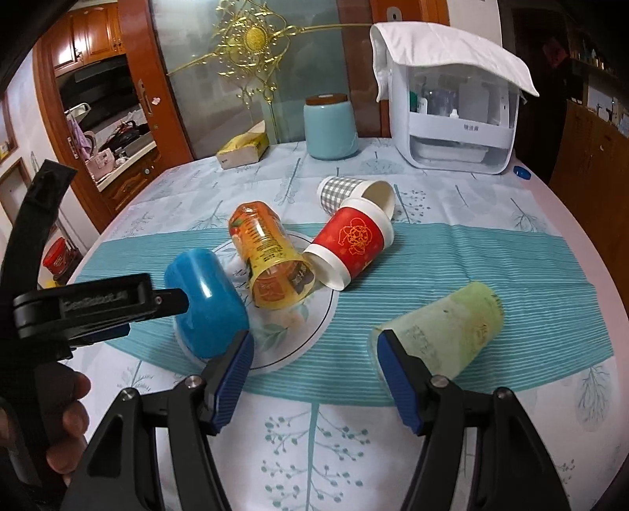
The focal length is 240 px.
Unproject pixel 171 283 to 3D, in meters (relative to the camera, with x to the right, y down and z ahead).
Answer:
(-0.145, 0.013, 0.212)

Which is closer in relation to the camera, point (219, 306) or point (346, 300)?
point (219, 306)

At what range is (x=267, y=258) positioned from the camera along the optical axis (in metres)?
0.205

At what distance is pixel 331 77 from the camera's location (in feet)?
1.588

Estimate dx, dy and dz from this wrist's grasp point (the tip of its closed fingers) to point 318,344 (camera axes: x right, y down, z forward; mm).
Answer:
(2, 30, 83)

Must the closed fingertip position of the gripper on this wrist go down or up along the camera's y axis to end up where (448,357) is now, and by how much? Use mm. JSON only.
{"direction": "down", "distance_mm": 18}

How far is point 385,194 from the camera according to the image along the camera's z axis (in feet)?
0.890

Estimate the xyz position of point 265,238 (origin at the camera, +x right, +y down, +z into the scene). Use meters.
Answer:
(-0.048, -0.031, 0.227)

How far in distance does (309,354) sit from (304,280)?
7.7cm

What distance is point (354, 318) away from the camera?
8.86 inches

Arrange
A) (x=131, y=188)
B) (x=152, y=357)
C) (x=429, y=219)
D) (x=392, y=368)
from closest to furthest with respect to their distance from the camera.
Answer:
(x=392, y=368) < (x=152, y=357) < (x=429, y=219) < (x=131, y=188)

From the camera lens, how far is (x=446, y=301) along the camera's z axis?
0.523 ft

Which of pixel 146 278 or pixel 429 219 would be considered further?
pixel 429 219

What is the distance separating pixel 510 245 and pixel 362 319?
244 millimetres

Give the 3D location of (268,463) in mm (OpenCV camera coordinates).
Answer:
(-38, 153, 143)

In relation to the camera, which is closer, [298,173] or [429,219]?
[429,219]

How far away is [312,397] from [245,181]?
1.393 ft

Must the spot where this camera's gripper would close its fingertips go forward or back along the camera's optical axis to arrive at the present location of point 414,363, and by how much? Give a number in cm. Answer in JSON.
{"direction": "back", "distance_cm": 4.1}

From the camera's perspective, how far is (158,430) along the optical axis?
0.160m

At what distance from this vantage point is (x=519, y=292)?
0.205 metres

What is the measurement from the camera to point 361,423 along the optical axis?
6.27 inches

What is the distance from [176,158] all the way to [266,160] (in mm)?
406

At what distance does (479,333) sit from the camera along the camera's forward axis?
0.456 ft

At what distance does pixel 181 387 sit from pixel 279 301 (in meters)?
0.175

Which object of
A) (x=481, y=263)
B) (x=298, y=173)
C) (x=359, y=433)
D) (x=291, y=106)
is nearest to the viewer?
(x=359, y=433)

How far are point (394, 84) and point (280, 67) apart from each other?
0.329 metres

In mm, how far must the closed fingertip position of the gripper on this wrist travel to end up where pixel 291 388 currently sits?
88
